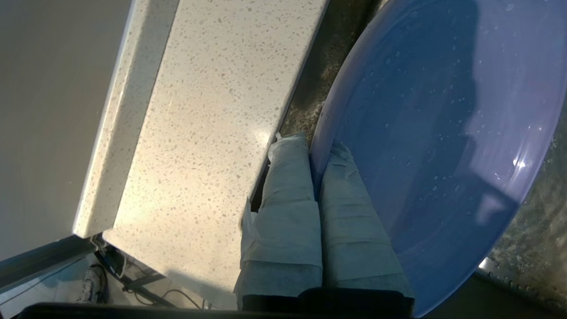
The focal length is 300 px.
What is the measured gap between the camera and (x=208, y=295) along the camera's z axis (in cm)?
34.6

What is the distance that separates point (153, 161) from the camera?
0.35 meters

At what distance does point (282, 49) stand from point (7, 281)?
380 millimetres

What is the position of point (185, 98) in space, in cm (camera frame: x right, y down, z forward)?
(-10.6, -6.6, 33.0)

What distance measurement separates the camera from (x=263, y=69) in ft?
1.01

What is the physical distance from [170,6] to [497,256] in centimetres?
57.3

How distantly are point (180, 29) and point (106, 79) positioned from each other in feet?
0.30

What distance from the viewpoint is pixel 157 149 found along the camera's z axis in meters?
0.34

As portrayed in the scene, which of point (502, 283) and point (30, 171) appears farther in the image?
point (502, 283)

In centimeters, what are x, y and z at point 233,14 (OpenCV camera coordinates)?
(-5.1, -14.6, 30.6)

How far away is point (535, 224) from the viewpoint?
46.4 centimetres

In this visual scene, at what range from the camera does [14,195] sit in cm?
26.3

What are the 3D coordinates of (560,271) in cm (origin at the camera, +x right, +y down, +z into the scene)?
(41.1, 16.6, 44.6)

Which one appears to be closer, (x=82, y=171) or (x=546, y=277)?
(x=82, y=171)

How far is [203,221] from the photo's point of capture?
0.34m

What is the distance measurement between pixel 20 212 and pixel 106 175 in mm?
78

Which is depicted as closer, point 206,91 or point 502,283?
point 206,91

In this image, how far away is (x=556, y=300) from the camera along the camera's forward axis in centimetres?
44.2

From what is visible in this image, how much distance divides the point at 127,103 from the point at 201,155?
0.09 m

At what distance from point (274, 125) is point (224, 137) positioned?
0.06 meters

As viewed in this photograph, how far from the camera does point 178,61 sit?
32.7 centimetres
